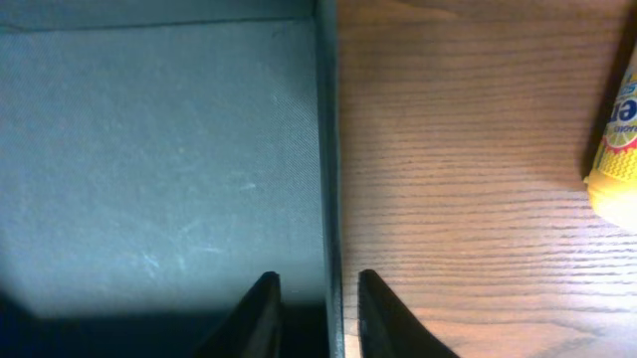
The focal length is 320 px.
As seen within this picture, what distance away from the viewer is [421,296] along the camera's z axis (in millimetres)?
184

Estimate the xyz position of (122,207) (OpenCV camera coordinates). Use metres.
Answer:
(-0.094, 0.015, 0.157)

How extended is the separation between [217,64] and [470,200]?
139 mm

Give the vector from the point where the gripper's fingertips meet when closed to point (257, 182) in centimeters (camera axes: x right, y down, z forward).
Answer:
(-2.8, -3.2, 6.1)

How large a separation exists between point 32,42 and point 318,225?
0.487 feet

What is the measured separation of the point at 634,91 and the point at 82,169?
24.2 cm

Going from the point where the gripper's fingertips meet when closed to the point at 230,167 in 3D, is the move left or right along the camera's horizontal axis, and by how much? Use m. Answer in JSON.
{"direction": "left", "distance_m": 0.040}

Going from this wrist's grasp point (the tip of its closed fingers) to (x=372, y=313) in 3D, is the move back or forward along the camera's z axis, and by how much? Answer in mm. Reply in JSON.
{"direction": "back", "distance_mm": 21}

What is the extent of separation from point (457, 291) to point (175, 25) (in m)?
0.197

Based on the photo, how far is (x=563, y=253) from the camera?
0.584 feet

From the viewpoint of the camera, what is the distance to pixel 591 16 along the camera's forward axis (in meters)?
0.140

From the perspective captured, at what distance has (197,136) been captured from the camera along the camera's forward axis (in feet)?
0.486

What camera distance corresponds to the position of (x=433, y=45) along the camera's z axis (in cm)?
14.1

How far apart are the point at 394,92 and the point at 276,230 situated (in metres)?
0.088

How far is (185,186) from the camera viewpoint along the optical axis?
15.5 centimetres

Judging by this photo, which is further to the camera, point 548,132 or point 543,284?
point 543,284

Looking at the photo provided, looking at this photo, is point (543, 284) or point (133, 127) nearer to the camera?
point (133, 127)

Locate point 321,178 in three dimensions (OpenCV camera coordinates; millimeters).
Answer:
(3, 1, 157)

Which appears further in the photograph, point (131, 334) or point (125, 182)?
point (131, 334)

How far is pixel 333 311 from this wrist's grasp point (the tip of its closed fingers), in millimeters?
95

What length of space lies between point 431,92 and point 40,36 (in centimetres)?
17.0

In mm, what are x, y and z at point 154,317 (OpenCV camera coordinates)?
(-89, 78, 178)

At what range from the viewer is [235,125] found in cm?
14.7

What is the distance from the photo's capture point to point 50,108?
0.469 feet

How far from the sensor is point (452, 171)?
6.32 inches
